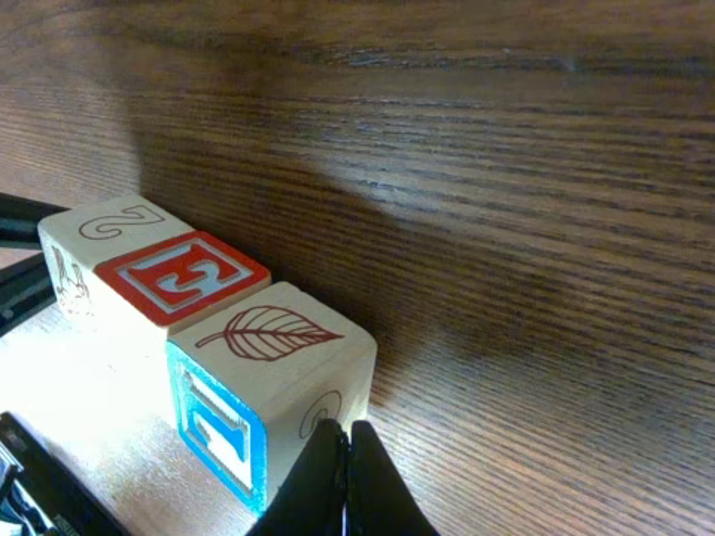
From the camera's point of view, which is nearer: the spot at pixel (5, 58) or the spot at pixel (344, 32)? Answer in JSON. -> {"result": "spot at pixel (344, 32)"}
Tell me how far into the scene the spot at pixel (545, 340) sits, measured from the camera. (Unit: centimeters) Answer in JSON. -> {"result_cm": 8.1}
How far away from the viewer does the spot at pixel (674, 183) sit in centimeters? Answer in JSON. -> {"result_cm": 6.2}
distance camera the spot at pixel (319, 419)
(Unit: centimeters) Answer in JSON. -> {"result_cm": 9.2}
